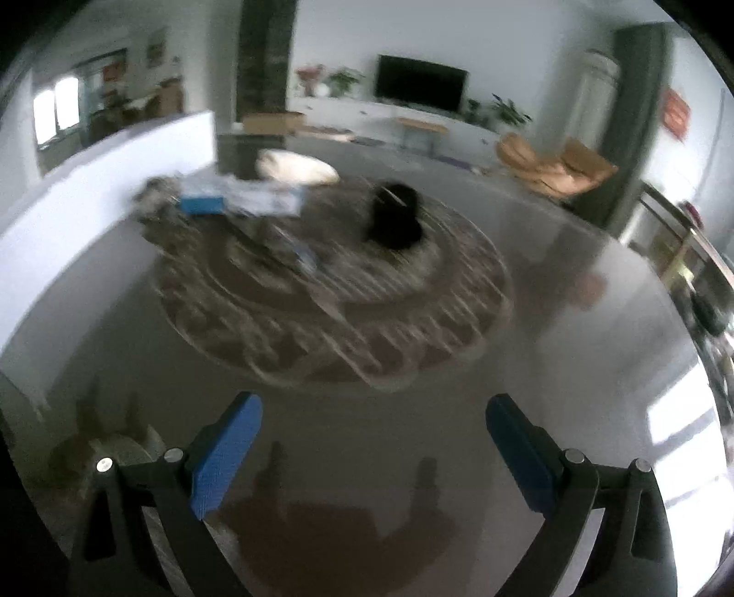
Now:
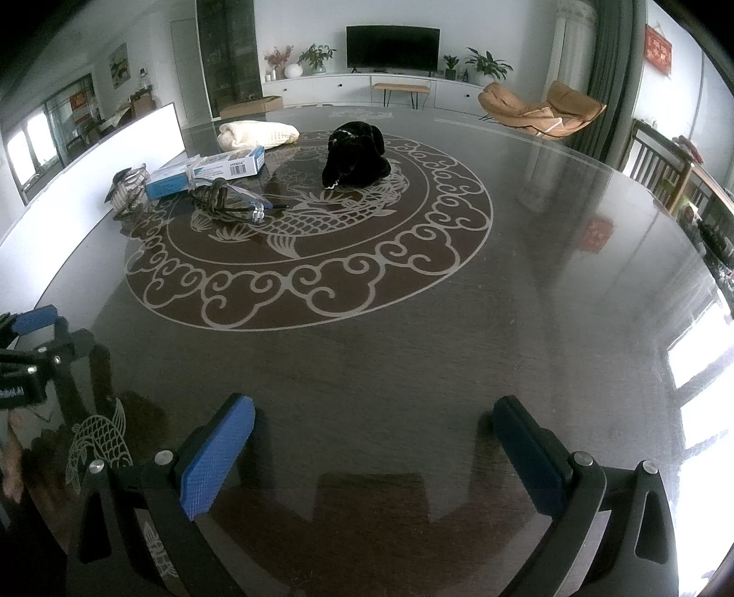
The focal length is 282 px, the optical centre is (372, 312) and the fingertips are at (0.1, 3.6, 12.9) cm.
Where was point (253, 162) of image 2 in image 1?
[297, 203]
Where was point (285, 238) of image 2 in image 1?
[327, 294]
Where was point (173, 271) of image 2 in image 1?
[212, 305]
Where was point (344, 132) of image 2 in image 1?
[391, 195]
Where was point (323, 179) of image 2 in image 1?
[362, 236]
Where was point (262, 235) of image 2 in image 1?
[305, 287]
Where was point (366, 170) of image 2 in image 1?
[401, 233]
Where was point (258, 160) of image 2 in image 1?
[301, 202]
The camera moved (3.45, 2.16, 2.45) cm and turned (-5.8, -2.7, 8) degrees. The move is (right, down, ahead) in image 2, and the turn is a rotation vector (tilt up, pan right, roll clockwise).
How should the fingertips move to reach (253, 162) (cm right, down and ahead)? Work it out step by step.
Match in image 1: (297, 203)
Lens distortion: too large to triangulate
Depth ≈ 24.0 cm
Right of the camera ≈ -12.1 cm
Down from the camera ≈ -15.3 cm
Offset = (right, down, depth) − fingertips = (-12.1, -15.3, 24.0) − (0.1, 3.6, 12.9) = (-12.2, -18.9, 11.1) cm
Would closing now pinch that exact spot? no
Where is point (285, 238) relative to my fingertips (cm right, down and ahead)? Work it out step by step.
Match in image 1: (327, 294)
Lens distortion: too large to triangulate
Depth ≈ 18.6 cm
Right of the camera ≈ -6.1 cm
Down from the camera ≈ -5.2 cm
Offset = (right, down, depth) − fingertips = (-6.1, -5.2, 18.6) − (0.1, 3.6, 12.9) = (-6.2, -8.8, 5.7) cm
Would closing now pinch that exact spot? no
